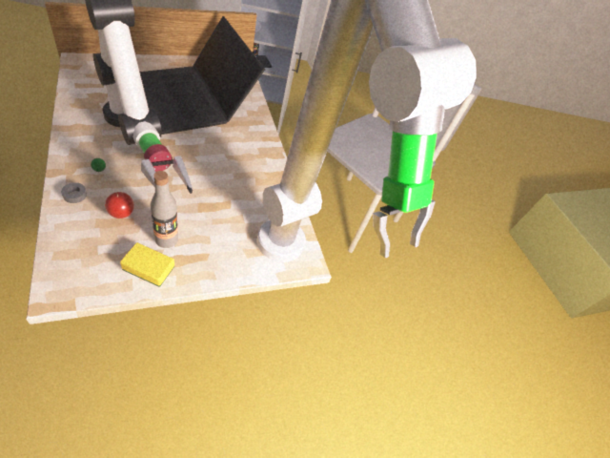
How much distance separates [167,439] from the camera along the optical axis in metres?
1.408

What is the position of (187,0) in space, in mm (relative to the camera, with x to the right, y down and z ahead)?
(-676, -1312, 2289)

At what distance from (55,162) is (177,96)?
1.562 ft

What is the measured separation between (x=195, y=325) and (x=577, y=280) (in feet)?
6.086

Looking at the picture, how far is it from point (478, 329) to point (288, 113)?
1760mm

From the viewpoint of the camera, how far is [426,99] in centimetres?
54.5

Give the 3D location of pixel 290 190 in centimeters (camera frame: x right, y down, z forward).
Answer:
(-3.3, -8.6, 90.0)

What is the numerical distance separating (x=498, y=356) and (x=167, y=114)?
1755 millimetres

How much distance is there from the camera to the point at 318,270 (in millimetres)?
1082

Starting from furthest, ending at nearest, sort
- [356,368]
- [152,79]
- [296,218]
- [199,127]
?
[356,368] > [152,79] > [199,127] > [296,218]

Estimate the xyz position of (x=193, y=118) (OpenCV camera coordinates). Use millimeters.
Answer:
(-378, -371, 1345)

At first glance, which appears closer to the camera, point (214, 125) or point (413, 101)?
point (413, 101)

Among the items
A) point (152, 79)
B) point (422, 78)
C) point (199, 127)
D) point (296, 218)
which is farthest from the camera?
point (152, 79)

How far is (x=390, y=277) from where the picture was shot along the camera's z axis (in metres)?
2.071

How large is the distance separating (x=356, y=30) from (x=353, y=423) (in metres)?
1.437

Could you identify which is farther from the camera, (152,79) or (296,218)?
(152,79)

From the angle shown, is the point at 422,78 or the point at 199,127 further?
the point at 199,127

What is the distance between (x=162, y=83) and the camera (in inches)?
56.41

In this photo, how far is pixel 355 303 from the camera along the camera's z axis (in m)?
1.929

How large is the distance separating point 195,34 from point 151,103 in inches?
15.41

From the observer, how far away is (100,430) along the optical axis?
1376 mm

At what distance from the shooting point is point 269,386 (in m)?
1.601

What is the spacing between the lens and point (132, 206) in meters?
1.036
